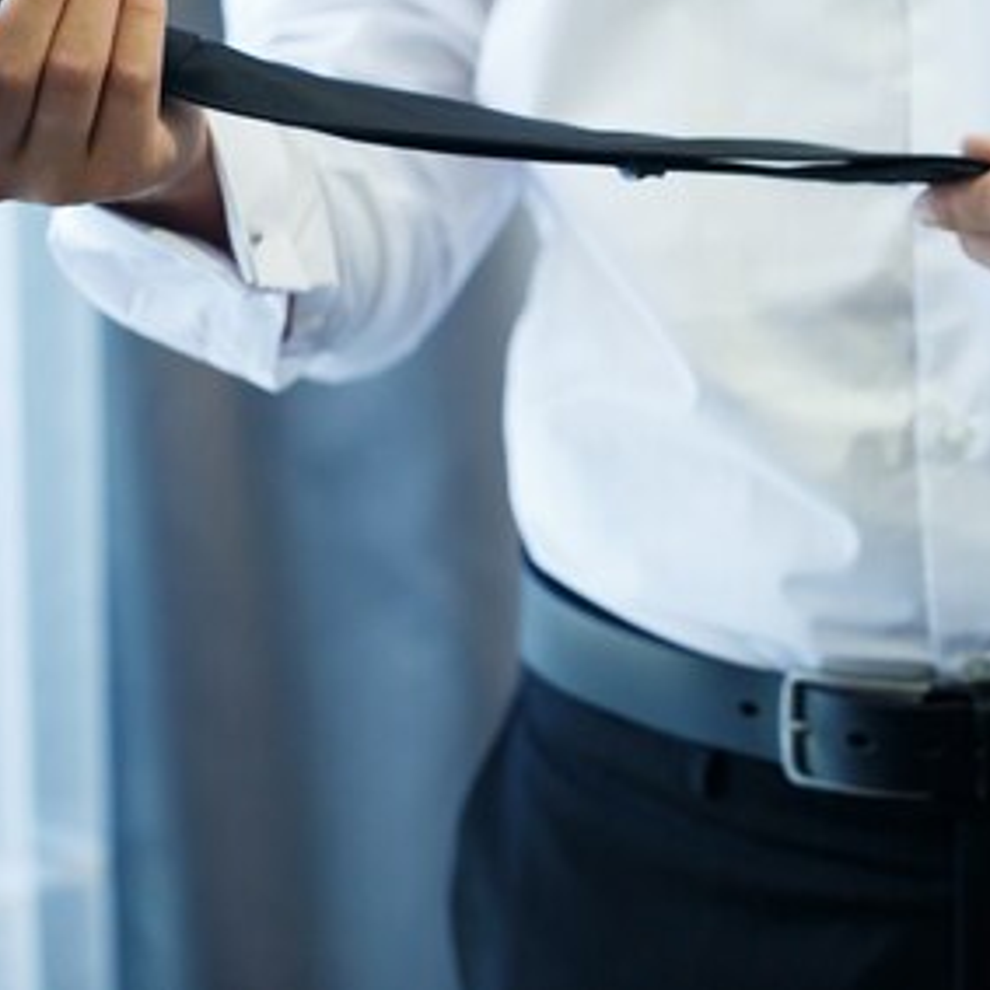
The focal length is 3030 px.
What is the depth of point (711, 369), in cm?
102.9
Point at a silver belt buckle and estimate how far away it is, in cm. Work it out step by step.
Position in the image: (806, 732)
Edges: (778, 715), (935, 795)
Size in pixels = sqrt((935 - 778)^2 + (795 - 715)^2) = 176 px
Physical size ≈ 5.9 cm
Distance = focal length * physical size / size in pixels = 3030 * 5.9 / 176 = 101.6 cm
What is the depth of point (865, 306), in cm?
101.8
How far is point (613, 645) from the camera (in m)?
1.05
